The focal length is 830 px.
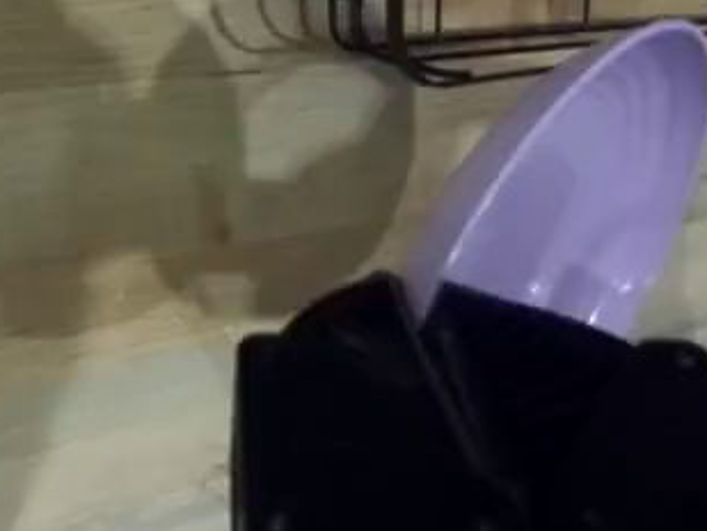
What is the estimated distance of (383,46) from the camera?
1.569ft

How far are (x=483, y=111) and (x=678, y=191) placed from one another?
0.850ft

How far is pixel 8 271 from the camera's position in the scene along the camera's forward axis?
386 millimetres

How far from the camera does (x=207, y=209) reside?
44.2 centimetres

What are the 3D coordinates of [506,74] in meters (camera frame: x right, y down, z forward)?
(0.091, -0.117, 0.528)

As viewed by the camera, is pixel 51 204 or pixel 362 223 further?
pixel 362 223

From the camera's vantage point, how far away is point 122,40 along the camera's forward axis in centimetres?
39.5

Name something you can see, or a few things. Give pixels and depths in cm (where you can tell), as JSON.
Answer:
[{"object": "rack", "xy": [568, 28], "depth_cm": 55.6}, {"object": "plate", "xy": [580, 175]}]

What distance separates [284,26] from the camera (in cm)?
44.5

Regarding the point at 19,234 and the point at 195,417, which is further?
the point at 195,417

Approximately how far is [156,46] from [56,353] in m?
0.164

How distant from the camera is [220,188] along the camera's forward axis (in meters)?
0.443

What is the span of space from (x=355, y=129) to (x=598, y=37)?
0.637ft

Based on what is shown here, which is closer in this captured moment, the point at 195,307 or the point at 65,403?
the point at 65,403

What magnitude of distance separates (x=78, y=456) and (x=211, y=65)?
0.218 m

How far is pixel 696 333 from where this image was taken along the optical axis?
0.713m

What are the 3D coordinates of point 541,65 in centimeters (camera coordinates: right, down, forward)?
(11.7, -12.8, 55.6)

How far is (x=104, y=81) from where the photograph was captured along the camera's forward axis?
15.52 inches
